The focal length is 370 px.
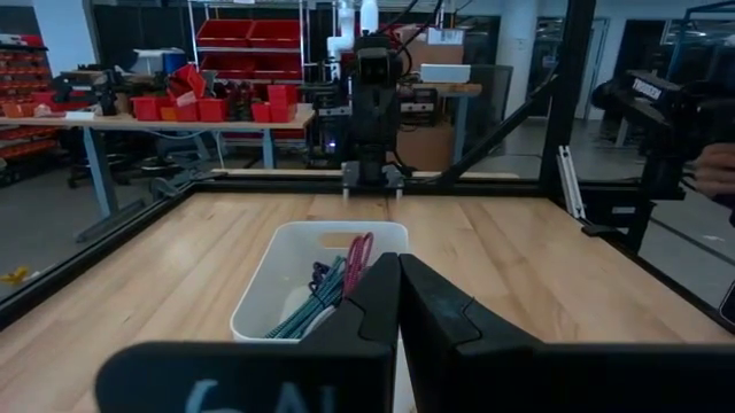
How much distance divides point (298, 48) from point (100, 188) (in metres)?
2.359

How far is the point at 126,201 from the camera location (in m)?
3.164

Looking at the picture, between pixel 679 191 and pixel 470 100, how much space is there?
6.890 feet

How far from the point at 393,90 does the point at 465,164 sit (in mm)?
267

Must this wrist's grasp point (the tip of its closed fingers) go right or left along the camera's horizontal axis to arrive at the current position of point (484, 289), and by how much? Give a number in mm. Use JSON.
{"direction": "right", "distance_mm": 125}

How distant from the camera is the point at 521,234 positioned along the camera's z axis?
58.9 cm

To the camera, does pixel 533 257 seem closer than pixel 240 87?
Yes

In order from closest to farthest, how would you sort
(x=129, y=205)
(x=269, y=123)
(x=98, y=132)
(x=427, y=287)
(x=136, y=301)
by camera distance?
1. (x=427, y=287)
2. (x=136, y=301)
3. (x=269, y=123)
4. (x=98, y=132)
5. (x=129, y=205)

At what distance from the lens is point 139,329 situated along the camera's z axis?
362 mm

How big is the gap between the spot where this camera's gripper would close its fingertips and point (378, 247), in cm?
30.0

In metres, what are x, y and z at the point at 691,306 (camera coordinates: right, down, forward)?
(0.360, 0.108, 0.412)

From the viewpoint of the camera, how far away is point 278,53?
4021 millimetres

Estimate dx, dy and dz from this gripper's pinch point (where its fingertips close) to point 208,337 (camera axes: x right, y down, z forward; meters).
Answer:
(-0.164, 0.103, 0.244)

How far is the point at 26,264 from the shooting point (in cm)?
222.1

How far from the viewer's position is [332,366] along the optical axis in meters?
0.034

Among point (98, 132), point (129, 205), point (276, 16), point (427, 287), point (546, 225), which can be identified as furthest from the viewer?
point (276, 16)

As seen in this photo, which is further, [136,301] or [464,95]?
[464,95]

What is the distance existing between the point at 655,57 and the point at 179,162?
222.66 inches

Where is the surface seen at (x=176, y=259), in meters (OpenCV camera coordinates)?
(-0.261, 0.066, 0.498)

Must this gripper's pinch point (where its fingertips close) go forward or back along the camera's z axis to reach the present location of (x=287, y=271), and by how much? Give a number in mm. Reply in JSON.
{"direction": "forward", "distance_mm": 286}

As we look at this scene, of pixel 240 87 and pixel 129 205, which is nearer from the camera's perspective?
pixel 240 87

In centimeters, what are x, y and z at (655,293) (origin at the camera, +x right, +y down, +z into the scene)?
(33.9, 9.8, 43.8)

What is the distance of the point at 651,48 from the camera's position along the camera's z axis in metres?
4.629

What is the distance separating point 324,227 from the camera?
1.343 ft

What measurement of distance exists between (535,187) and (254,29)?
4106mm

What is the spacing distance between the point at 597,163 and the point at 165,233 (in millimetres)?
4487

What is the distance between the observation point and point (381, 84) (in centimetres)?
56.1
